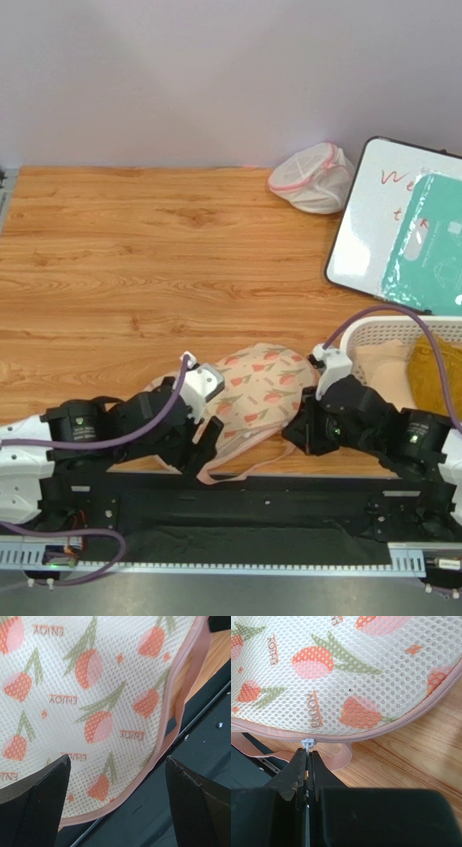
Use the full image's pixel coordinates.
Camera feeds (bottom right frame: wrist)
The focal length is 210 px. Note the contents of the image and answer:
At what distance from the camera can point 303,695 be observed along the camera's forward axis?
5.22 inches

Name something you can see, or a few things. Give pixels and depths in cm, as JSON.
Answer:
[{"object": "pink strap", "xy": [337, 758], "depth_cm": 19.5}]

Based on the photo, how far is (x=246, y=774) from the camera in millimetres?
242

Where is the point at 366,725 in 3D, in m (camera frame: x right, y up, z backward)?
(0.011, 0.004, -0.129)

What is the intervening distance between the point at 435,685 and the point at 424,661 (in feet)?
0.047

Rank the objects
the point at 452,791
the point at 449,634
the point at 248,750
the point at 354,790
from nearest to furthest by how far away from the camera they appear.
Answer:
the point at 354,790 → the point at 449,634 → the point at 452,791 → the point at 248,750

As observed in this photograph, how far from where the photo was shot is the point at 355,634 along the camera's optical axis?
0.423 ft

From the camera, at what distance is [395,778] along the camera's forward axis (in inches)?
7.28

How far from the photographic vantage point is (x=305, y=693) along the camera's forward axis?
132mm

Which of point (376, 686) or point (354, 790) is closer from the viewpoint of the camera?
point (354, 790)

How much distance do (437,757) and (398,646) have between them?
9.3cm

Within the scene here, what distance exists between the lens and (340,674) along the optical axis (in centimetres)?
13.0

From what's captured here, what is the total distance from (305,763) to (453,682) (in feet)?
0.295

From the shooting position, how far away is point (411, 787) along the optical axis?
18.2 centimetres

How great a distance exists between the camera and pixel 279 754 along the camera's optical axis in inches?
8.72

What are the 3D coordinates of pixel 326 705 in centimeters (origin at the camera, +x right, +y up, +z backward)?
(-1.3, 1.7, -13.0)

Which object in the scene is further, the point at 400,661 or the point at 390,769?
the point at 390,769

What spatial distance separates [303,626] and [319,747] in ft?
0.355
